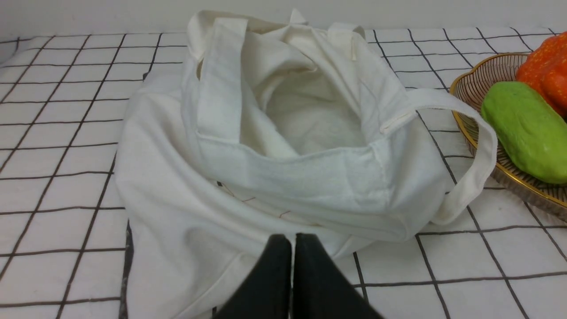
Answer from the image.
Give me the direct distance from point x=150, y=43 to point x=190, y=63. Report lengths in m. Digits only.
0.27
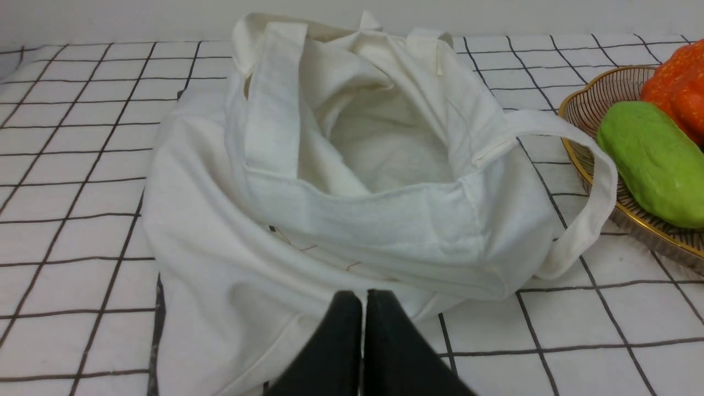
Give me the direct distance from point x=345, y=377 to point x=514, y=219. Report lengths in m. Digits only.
0.16
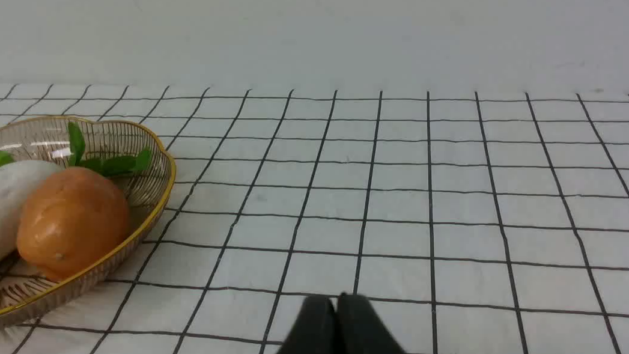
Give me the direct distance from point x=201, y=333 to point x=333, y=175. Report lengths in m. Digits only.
0.19
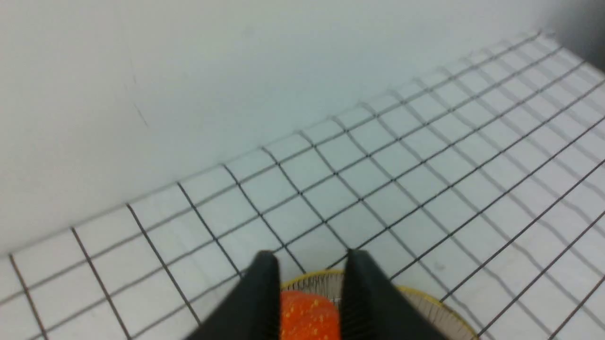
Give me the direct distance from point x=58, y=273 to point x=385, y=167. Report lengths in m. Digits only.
0.31
